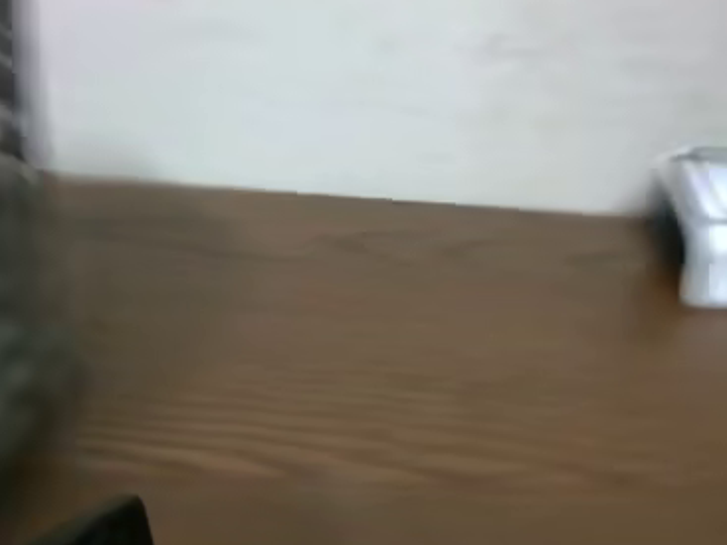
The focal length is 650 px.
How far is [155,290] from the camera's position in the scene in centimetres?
47.5

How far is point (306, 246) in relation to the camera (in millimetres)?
536

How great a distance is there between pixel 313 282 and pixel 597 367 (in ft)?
0.701

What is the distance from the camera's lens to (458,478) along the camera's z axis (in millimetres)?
321

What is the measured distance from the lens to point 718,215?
0.458 metres

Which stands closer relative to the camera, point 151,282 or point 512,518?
point 512,518

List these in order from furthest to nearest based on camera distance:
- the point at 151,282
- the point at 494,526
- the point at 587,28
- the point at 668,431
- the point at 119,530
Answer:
the point at 587,28
the point at 151,282
the point at 668,431
the point at 494,526
the point at 119,530

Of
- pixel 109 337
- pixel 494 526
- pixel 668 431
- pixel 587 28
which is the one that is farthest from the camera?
pixel 587 28

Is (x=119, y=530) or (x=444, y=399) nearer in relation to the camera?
(x=119, y=530)

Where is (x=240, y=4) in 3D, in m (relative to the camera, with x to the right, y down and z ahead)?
(-0.098, -0.218, 0.556)

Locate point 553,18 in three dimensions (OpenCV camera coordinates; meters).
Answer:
(0.161, -0.214, 0.534)

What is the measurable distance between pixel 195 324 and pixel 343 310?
97 millimetres

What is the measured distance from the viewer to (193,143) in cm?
61.7

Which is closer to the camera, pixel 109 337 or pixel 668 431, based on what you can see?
pixel 668 431

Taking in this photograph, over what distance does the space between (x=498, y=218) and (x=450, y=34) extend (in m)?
0.166

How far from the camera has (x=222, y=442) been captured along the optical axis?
0.345 meters

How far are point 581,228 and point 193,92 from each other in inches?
14.45

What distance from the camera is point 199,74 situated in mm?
586

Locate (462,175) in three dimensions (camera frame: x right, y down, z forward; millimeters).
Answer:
(95, -91, 606)

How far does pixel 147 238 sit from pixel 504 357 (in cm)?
30.4

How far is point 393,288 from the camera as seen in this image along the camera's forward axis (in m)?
0.482

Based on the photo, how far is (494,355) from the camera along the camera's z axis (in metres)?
0.411

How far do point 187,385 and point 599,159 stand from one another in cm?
41.6
